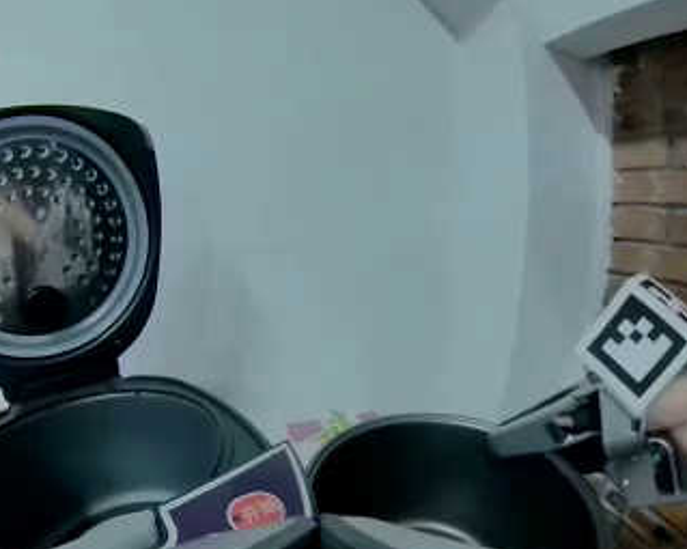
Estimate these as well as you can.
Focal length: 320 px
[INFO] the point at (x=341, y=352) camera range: 0.565 meters
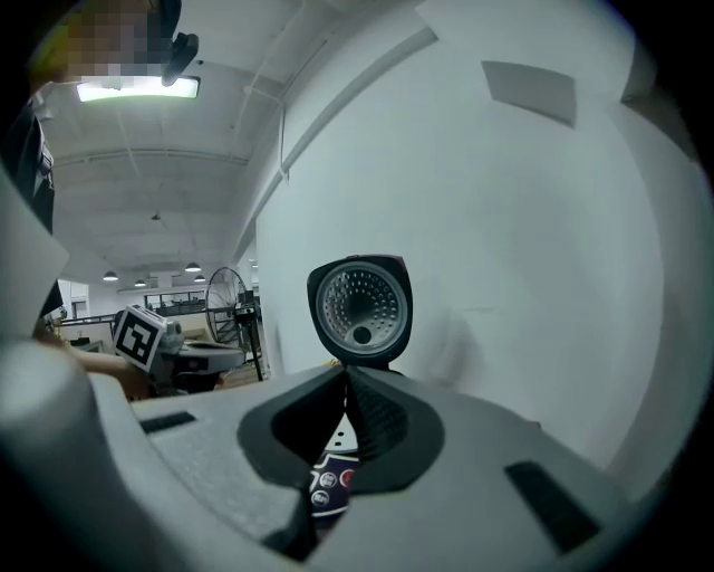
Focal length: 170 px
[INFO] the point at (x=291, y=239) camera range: 1.129 meters
